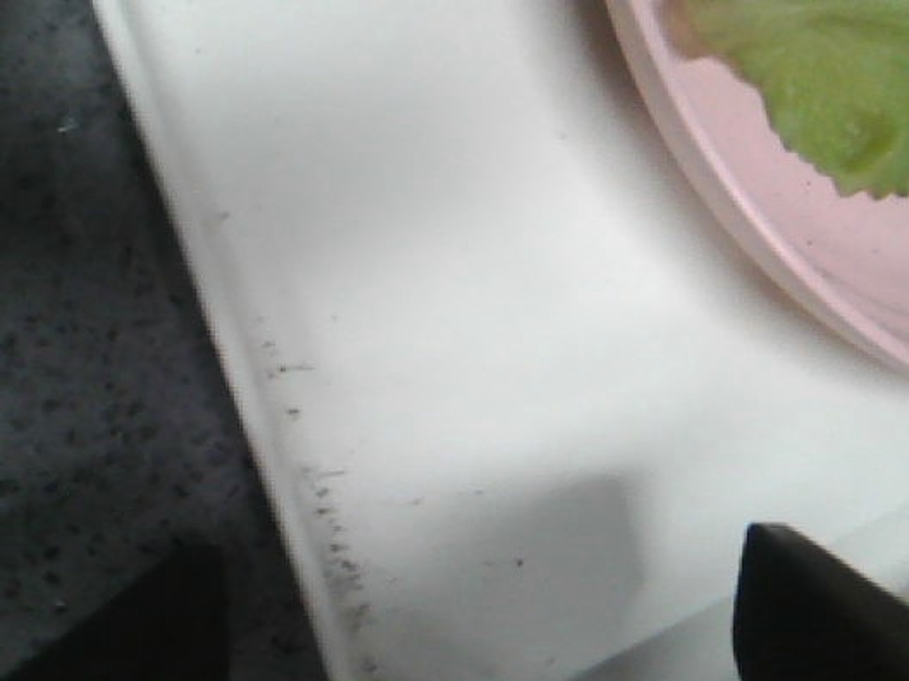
- Find how much the pink plate at (861, 258) is above or below the end effector axis, per the wrist camera. I need it in cm.
- Up: 3 centimeters
- The pink plate at (861, 258) is to the right of the end effector, true? (Y/N)
- Y
- Along the approach axis only, how far from the fingertips to the pink plate at (861, 258) in cm?
- 5 centimeters
- What's the planar correction from the current tool axis to the tray at (524, 391) in cm?
- Right: 1 centimeter; up: 2 centimeters
- Teleop check — nudging the hand 4.7 centimeters forward, would it still be short of the tray at (524, 391)? (Y/N)
- N
